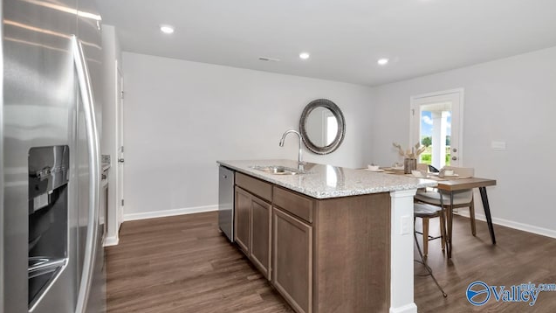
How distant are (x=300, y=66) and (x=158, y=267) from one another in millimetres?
3530

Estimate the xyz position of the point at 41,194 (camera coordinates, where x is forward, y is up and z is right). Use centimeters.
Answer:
(59, -8, -51)

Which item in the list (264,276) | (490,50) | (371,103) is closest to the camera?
(264,276)

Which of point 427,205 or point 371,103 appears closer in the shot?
point 427,205

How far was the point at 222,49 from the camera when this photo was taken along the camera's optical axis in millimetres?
3684

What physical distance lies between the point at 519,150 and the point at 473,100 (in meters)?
0.98

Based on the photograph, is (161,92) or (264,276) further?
(161,92)

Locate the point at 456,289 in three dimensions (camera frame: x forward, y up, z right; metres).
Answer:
(2.20, -1.07, 1.43)

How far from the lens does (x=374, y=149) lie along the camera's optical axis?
6.12m

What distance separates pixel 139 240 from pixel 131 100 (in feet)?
6.40

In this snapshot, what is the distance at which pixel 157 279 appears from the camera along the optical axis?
2299 mm

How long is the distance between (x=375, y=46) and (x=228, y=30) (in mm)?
1884

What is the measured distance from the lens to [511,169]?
12.7ft

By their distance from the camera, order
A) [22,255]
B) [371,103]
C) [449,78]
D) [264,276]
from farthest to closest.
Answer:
[371,103] → [449,78] → [264,276] → [22,255]

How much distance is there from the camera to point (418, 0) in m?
2.39

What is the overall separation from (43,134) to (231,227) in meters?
2.52

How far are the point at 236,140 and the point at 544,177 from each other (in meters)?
4.33

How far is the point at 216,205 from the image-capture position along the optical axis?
4.50 metres

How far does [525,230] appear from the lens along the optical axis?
3.71m

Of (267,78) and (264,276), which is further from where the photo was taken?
(267,78)

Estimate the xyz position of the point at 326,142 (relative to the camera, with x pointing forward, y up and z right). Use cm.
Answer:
(553, 29, 97)

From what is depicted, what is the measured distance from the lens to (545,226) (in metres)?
3.55

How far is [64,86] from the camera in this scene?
652mm
